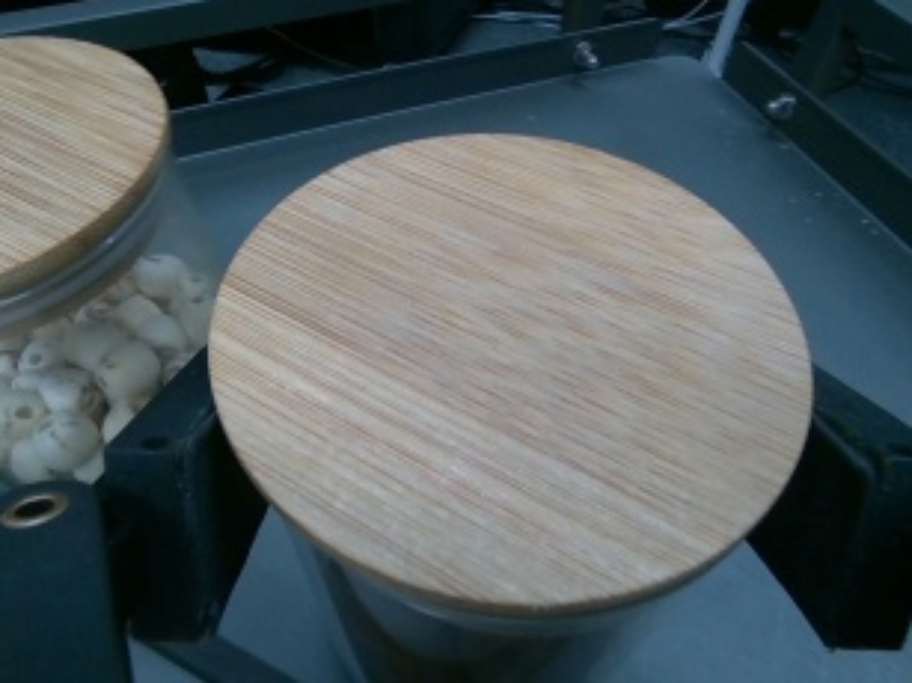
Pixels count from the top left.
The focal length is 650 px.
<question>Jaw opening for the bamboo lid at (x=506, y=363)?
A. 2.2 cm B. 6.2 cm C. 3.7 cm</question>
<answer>B</answer>
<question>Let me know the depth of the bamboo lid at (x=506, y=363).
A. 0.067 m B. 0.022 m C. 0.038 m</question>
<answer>A</answer>
